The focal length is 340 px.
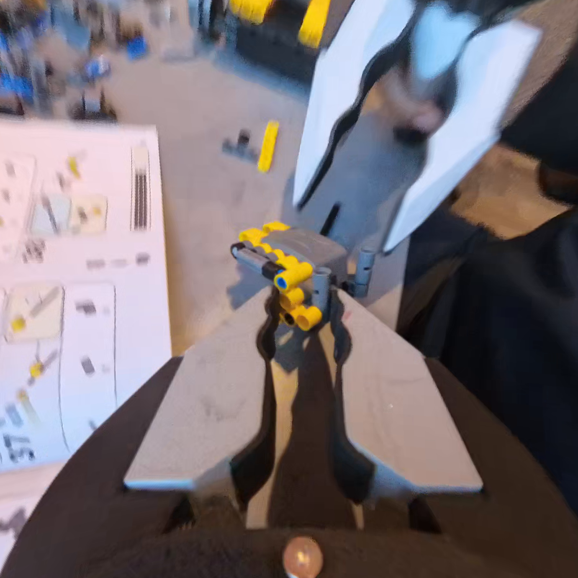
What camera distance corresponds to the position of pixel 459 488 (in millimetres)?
58

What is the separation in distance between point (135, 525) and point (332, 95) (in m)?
0.166

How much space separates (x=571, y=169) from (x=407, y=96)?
0.189 meters

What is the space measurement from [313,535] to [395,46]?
183mm

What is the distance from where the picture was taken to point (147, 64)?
0.249 meters

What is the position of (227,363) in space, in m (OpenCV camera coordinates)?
(-0.016, 0.021, 0.091)

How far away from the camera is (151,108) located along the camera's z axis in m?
0.230

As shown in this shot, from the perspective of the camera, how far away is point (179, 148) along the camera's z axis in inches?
8.60

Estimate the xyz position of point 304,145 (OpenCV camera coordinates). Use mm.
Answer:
(8, -63, 161)

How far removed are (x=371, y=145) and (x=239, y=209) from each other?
0.391 feet

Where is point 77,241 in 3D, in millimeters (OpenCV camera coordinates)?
(-97, -20, 166)

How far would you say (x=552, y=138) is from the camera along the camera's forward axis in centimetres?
26.2

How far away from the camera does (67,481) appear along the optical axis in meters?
0.063

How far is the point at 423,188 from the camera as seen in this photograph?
146 millimetres

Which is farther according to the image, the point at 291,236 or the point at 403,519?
the point at 291,236

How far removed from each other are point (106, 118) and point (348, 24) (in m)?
0.145

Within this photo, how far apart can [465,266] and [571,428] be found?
0.456 feet

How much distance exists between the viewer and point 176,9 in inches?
11.27

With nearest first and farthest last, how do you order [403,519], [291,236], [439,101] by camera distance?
[403,519], [291,236], [439,101]

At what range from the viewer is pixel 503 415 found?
173 millimetres

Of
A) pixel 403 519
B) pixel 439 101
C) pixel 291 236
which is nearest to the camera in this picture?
pixel 403 519
